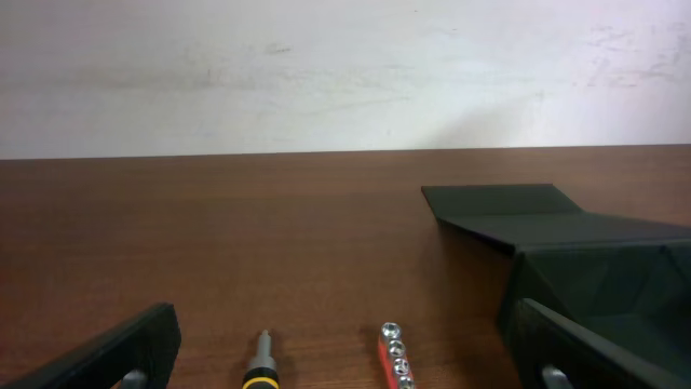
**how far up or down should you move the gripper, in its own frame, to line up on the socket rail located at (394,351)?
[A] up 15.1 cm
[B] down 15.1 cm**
[B]

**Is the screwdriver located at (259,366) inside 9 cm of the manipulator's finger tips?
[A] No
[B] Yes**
[A]

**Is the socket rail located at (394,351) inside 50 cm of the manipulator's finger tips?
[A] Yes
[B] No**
[A]

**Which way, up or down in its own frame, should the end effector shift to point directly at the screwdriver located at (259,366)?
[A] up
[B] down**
[B]

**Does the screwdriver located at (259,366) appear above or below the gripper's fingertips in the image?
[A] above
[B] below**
[B]

